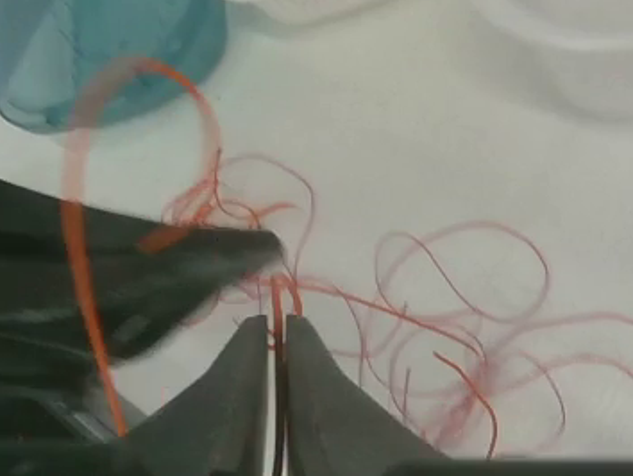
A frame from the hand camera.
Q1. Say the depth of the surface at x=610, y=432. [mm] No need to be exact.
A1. 430 mm

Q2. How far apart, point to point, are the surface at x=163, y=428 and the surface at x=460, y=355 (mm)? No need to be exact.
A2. 416 mm

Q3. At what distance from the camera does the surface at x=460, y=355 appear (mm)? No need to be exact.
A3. 480 mm

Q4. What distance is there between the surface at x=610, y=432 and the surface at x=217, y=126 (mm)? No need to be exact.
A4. 398 mm

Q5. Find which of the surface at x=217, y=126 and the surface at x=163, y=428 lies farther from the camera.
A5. the surface at x=217, y=126

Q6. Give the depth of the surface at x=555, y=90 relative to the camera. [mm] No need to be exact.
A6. 504 mm

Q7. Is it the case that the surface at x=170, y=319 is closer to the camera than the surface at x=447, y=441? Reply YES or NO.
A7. YES

